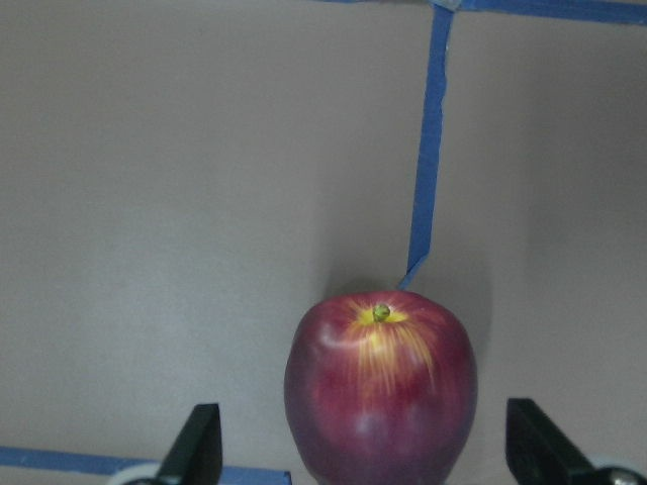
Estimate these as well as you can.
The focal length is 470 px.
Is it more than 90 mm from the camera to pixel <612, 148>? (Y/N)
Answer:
Y
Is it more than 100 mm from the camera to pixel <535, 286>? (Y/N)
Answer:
Y
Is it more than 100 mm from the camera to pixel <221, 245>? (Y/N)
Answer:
Y
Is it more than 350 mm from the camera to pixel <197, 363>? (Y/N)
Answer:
N
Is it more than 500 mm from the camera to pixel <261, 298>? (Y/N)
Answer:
N
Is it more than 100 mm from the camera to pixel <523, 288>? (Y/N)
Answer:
Y
